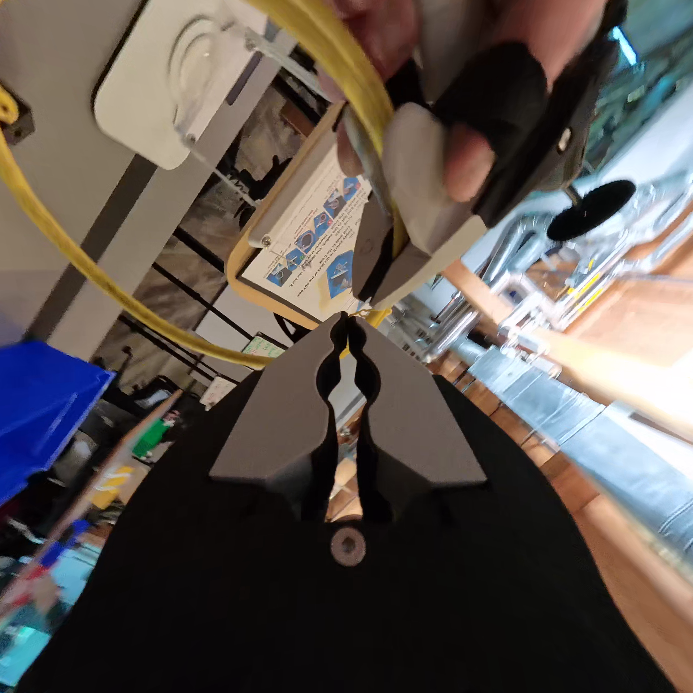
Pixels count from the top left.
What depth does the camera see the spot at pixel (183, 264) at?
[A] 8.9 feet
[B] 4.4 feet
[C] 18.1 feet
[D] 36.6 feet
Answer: A
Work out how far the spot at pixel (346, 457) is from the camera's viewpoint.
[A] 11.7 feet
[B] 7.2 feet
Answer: A
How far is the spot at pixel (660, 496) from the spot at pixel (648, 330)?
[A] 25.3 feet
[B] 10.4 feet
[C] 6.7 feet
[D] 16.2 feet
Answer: C
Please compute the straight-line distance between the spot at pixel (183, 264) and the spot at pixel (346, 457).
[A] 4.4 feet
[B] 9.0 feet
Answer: B
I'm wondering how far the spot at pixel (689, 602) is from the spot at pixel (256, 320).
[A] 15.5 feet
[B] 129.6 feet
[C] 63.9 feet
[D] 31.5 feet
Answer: A
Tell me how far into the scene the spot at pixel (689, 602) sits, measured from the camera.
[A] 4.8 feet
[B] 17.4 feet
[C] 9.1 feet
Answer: A
